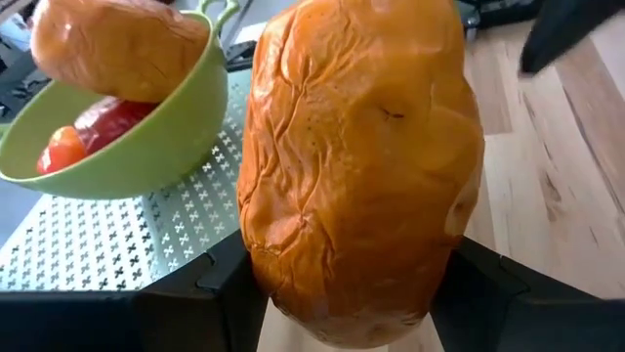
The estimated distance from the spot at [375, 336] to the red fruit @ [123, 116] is 7.1 inches.
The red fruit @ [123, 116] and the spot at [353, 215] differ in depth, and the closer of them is the spot at [353, 215].
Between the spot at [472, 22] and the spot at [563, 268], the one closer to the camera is the spot at [563, 268].
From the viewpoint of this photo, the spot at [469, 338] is 2.8 inches away.
